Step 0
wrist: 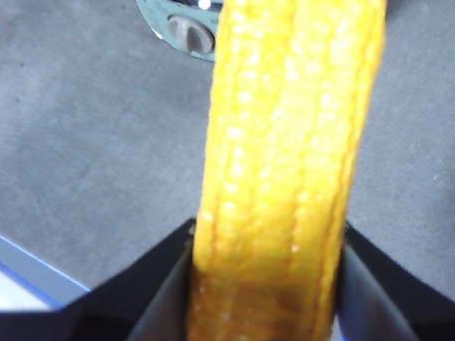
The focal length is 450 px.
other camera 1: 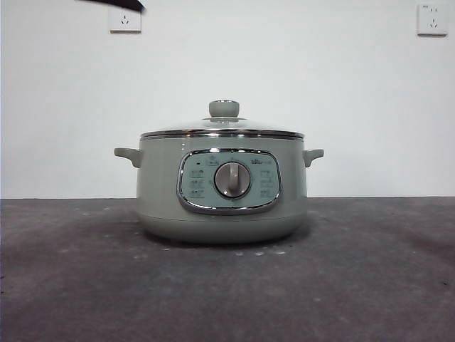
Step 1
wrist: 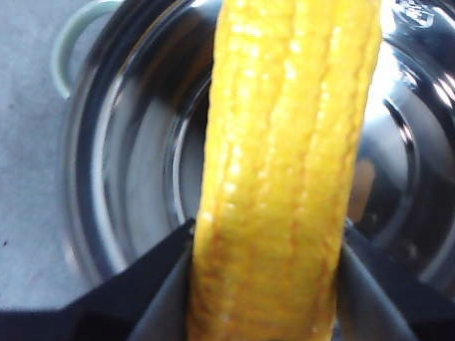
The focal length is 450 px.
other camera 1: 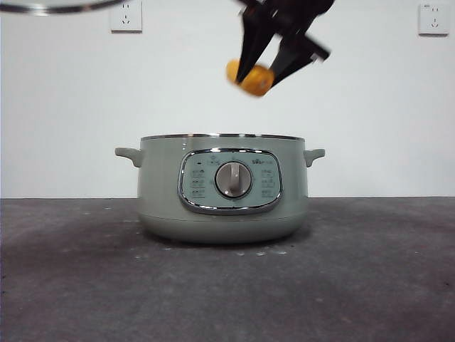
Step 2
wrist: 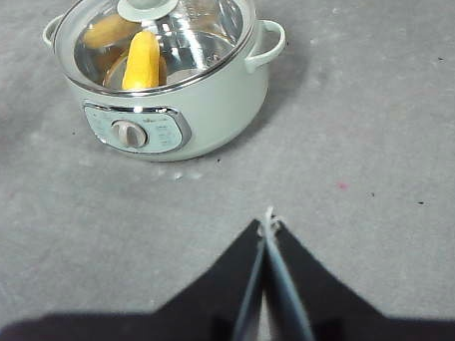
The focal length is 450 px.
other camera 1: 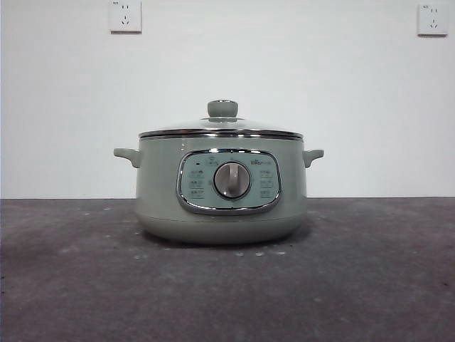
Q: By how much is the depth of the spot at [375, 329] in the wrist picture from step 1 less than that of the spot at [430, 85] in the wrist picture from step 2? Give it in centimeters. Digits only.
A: 48.4
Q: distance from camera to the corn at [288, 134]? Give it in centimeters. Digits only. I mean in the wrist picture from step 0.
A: 9.6
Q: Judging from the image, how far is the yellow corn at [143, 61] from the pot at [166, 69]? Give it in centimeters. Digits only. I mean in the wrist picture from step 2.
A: 7.5
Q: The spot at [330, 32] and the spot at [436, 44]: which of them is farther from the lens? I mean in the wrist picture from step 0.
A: spot at [436, 44]
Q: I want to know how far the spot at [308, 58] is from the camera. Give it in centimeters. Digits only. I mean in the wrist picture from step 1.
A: 9.4
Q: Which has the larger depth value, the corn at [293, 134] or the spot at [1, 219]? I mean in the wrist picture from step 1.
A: spot at [1, 219]
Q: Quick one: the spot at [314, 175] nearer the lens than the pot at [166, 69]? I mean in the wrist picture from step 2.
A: Yes.
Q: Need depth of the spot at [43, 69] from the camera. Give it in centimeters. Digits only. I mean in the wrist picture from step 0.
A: 48.1
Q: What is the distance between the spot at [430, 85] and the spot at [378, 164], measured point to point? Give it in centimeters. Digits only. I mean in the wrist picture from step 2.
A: 15.1
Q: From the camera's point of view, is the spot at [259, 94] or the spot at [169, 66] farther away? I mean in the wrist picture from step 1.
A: spot at [169, 66]
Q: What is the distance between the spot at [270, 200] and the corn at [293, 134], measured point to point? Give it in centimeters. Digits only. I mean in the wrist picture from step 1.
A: 1.5
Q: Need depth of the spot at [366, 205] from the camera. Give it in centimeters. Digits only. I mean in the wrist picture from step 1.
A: 29.6
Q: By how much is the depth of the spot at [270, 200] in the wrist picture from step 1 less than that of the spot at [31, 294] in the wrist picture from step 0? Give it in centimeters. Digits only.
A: 32.1
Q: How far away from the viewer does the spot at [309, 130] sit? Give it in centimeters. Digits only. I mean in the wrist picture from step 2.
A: 57.3
